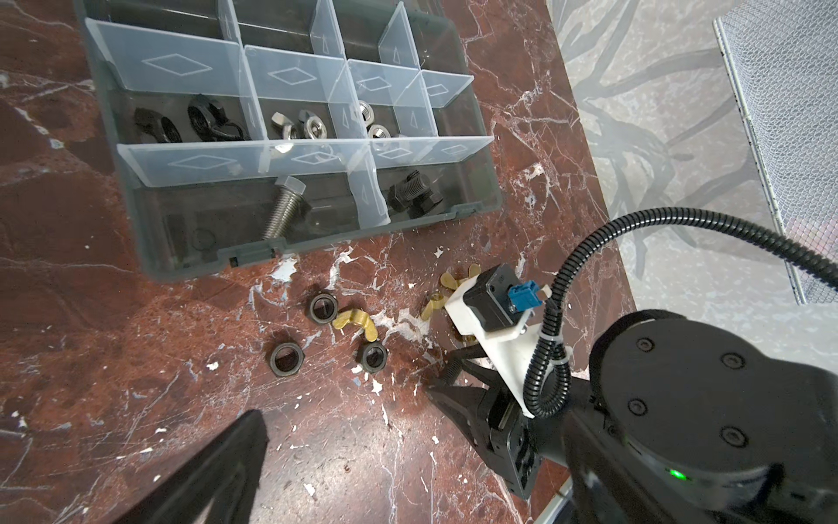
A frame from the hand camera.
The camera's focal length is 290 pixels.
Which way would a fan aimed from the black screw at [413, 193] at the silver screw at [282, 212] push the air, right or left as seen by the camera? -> left
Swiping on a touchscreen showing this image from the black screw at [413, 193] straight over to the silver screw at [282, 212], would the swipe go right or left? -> left
